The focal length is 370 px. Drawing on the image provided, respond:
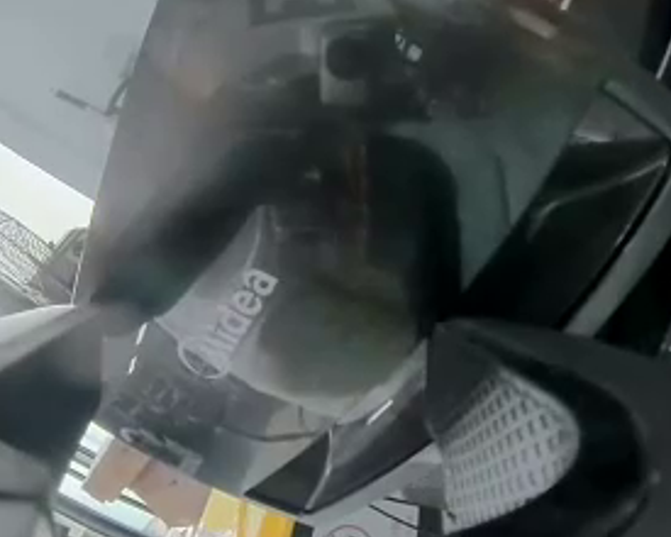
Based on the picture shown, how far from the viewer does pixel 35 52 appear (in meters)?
0.628

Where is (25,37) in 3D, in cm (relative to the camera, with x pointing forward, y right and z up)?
(60.4, -79.1, 53.5)

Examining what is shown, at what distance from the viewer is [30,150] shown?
2.470ft

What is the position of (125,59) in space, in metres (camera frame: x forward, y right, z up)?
(0.673, -0.489, 0.465)

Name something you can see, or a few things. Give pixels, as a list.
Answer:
- detergent drawer (291,257)

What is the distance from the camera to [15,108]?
27.26 inches

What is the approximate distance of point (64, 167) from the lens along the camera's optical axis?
785mm

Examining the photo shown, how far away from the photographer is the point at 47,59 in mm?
643

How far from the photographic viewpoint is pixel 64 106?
2.322 feet

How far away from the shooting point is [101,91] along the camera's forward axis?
70.2 cm

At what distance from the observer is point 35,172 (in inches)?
42.09

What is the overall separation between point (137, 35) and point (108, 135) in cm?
26.3
